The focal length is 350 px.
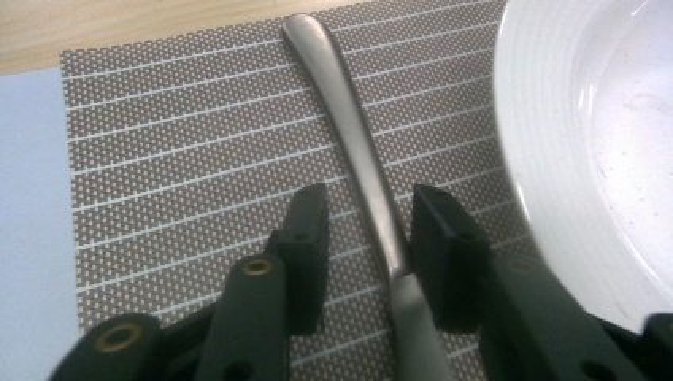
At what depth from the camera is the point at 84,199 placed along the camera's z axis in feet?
0.353

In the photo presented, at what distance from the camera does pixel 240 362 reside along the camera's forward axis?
0.048m

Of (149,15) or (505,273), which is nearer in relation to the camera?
(505,273)

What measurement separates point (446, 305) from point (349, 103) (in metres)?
0.077

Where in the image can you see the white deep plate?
[589, 119]

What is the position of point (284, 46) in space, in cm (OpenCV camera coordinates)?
(-2.0, -5.6, 13.3)

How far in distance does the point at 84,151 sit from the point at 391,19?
124 millimetres

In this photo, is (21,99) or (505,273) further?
(21,99)

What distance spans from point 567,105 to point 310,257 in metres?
0.090

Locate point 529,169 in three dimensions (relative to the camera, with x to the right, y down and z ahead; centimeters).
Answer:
(4.9, -0.6, 8.8)

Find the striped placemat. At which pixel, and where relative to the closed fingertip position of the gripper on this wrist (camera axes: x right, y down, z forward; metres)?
(181, 129), offset (-0.063, -0.029, 0.005)

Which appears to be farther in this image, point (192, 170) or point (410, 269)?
point (192, 170)

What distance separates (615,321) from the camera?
0.247 ft

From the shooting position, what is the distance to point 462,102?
0.131m

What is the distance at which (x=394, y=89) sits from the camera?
0.428ft

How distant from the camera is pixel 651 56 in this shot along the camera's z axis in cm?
12.9

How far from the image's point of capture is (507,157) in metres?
0.086

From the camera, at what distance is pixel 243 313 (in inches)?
2.20

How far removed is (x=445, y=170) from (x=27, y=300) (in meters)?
0.133
